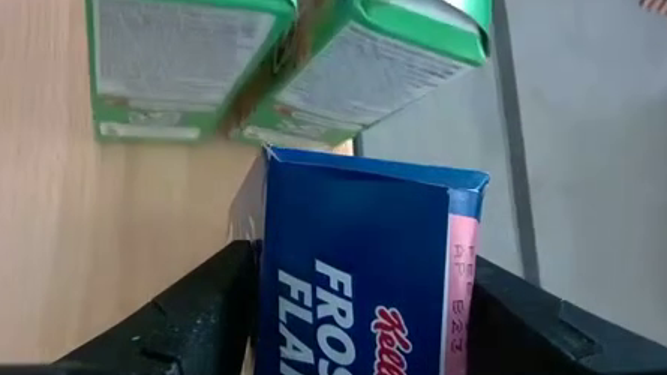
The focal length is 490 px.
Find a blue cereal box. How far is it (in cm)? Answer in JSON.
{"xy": [363, 222], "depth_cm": 8.0}
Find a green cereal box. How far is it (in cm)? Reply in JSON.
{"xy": [387, 36], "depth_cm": 11.7}
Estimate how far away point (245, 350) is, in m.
0.09
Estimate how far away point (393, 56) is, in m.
0.12
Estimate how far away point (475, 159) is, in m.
1.57
